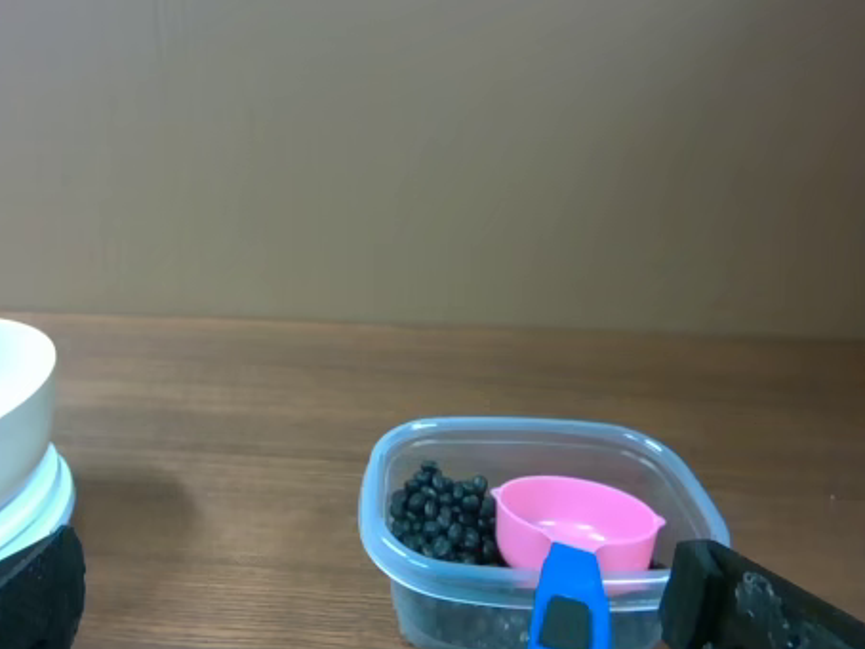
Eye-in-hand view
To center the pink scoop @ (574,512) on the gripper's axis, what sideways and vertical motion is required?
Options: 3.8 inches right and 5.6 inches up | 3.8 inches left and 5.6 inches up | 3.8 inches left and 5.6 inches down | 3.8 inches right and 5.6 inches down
3.8 inches right and 5.6 inches down
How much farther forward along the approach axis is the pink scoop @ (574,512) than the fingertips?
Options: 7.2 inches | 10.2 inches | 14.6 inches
7.2 inches
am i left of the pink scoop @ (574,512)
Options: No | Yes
Yes
